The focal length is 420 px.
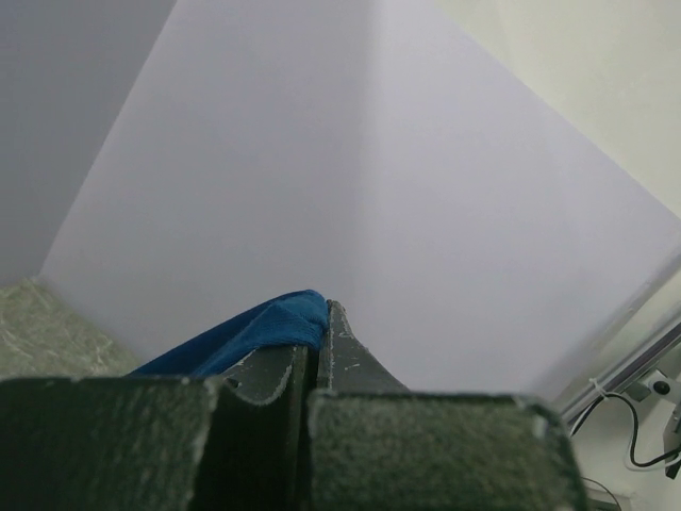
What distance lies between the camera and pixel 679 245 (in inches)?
28.75

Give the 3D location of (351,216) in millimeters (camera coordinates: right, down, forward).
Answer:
(23, -76, 769)

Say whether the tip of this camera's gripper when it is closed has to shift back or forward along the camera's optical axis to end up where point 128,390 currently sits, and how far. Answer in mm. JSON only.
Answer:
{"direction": "back", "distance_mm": 116}

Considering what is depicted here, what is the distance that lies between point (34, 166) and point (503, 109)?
788 mm

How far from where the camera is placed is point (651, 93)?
723 mm

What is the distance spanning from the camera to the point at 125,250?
84.4 centimetres

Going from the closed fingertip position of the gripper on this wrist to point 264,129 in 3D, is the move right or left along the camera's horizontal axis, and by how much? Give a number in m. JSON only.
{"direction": "left", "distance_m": 0.128}

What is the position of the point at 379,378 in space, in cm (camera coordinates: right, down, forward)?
(0.8, 2.3, 7.9)

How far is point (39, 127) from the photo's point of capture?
63.8 cm

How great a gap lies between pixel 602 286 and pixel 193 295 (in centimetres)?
78.8

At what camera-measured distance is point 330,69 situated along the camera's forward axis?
709 mm

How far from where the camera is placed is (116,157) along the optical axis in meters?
0.799

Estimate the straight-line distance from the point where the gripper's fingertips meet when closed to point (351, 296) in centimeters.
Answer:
66.2

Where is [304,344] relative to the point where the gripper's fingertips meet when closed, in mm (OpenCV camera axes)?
(-2, 3, -50)

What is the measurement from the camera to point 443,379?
83.6 centimetres

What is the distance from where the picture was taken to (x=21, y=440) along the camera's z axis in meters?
0.031

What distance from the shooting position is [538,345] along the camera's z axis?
0.796m

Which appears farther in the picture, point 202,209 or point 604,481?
point 604,481

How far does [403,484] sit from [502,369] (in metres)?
0.875

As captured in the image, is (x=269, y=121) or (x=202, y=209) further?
(x=202, y=209)

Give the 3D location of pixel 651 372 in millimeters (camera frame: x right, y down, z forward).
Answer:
(581, 211, 764)

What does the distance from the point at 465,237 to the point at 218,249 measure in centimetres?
47.0

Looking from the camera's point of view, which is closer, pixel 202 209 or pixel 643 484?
pixel 202 209

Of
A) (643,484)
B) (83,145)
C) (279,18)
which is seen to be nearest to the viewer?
(279,18)

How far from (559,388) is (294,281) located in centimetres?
56.1

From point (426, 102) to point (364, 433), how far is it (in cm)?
74.5

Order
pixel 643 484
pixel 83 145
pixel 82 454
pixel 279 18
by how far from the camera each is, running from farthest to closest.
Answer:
pixel 643 484
pixel 83 145
pixel 279 18
pixel 82 454
